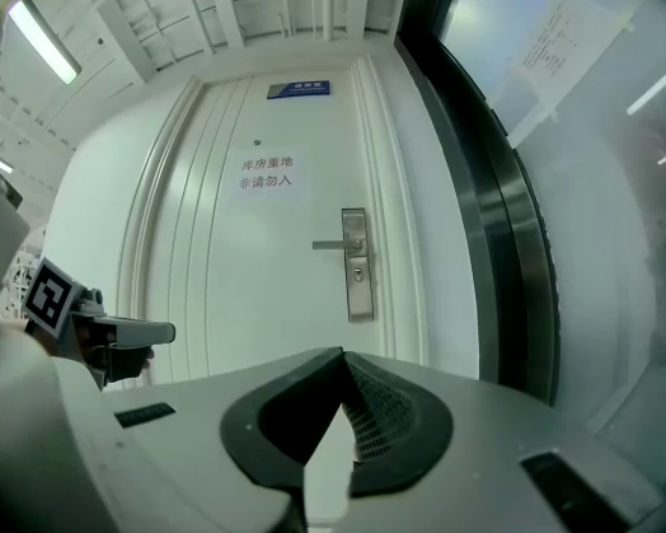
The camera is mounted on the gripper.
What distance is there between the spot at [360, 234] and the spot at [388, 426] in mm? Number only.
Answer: 523
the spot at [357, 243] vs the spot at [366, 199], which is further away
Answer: spot at [366, 199]
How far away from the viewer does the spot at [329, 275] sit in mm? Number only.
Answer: 549
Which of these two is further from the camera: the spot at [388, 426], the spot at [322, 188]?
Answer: spot at [322, 188]
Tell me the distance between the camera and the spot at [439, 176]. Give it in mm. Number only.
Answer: 564
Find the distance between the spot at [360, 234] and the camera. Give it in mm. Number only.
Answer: 561
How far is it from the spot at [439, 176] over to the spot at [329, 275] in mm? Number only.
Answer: 505
